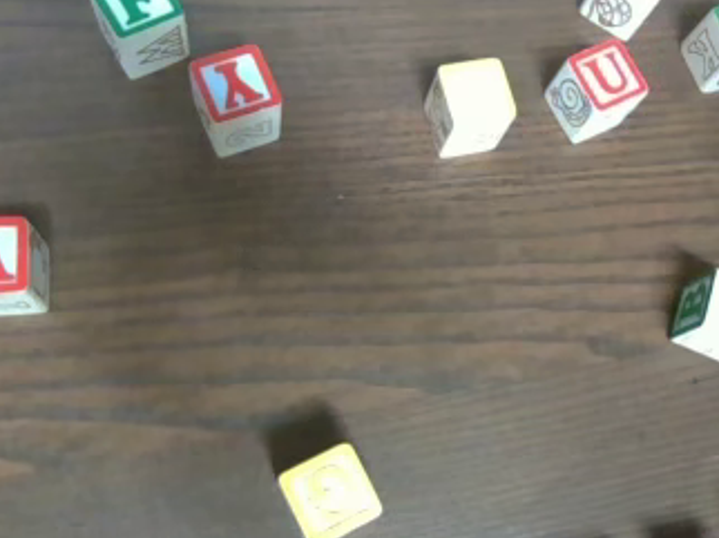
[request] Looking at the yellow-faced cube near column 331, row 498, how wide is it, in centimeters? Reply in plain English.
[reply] Approximately 3.0 cm.
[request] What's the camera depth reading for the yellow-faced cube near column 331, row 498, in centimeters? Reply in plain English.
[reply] 27.0 cm.
